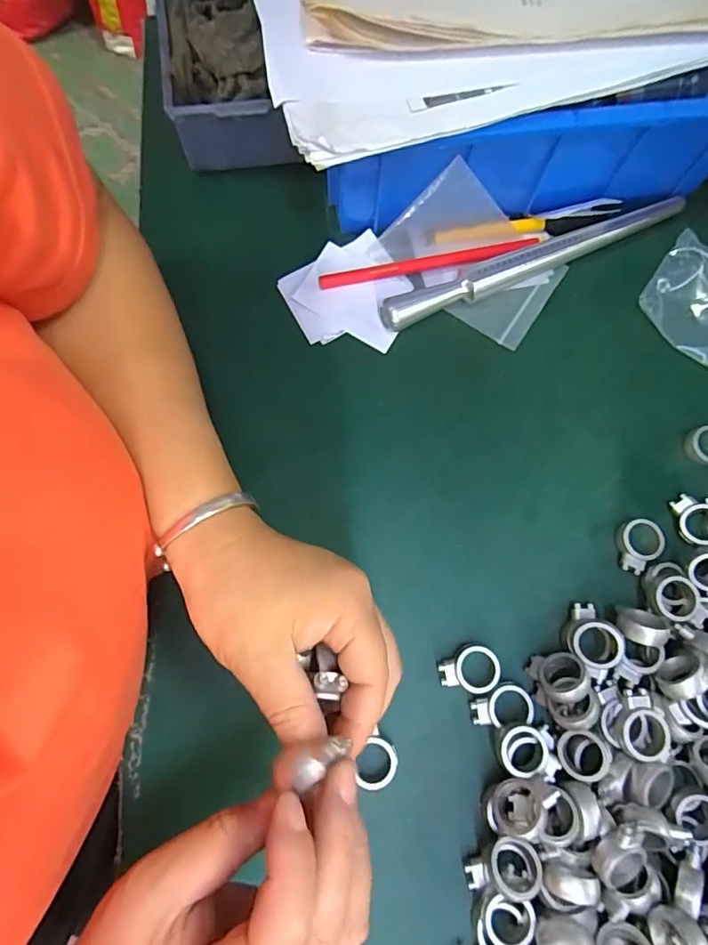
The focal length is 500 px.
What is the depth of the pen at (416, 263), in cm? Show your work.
Edge pixels: (319, 283), (537, 243)
Physical size parallel to the image plane ≈ 15.4 cm
Size in pixels = √((537 - 319)² + (283 - 243)²) = 222 px
Distance = focal length × physical size / size in pixels = 500 × 15.4 / 222 = 34.7 cm
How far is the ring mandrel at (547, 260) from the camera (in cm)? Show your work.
Edge pixels: (381, 320), (684, 204)
Physical size parallel to the image plane ≈ 22.4 cm
Size in pixels = √((684 - 381)² + (320 - 204)²) = 324 px
Distance = focal length × physical size / size in pixels = 500 × 22.4 / 324 = 34.6 cm
